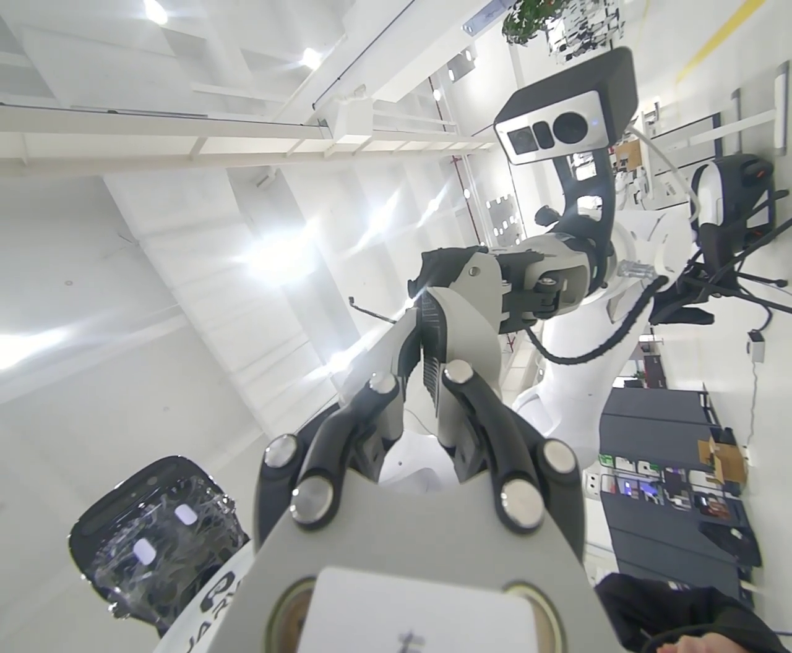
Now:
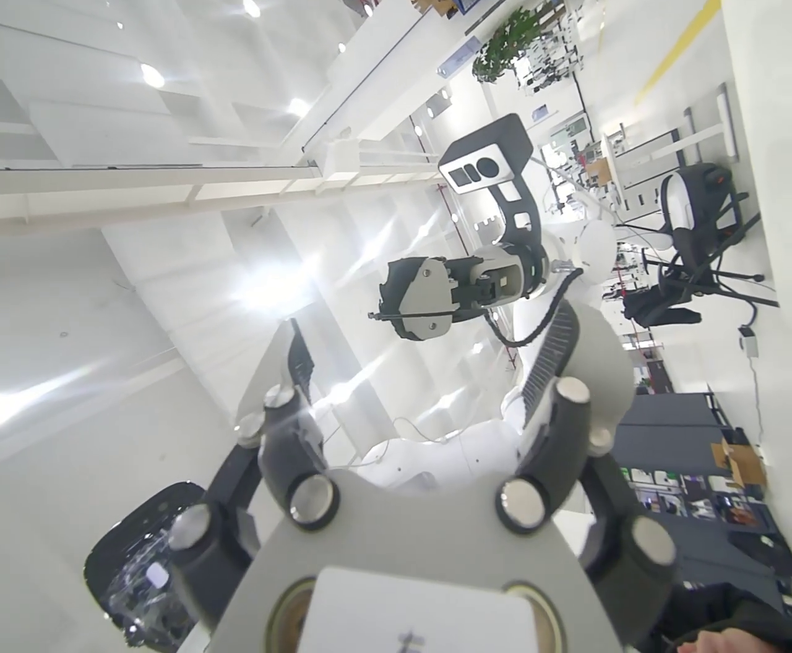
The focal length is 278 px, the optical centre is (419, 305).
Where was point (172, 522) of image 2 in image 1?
[161, 498]
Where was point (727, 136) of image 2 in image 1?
[778, 124]
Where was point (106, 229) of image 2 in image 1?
[108, 178]
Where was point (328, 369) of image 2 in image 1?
[329, 337]
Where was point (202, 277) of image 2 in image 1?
[205, 236]
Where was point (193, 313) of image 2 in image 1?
[196, 272]
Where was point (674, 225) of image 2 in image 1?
[701, 220]
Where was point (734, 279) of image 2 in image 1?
[755, 282]
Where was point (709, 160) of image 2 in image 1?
[750, 151]
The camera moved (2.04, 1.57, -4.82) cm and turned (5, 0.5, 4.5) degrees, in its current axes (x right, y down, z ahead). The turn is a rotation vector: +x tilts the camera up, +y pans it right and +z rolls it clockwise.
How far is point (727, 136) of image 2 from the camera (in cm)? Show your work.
In image 1: (778, 124)
Lens distortion: too large to triangulate
Depth ≈ 181.5 cm
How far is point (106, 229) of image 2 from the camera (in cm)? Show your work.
In image 1: (108, 178)
Lens distortion: small
Without the rotation = (108, 178) rotated by (-5, -0.5, -4.5) degrees = (104, 229)
Disparity in x = 104 − 106 = -2 px, too small to triangulate
Depth ≈ 338.5 cm
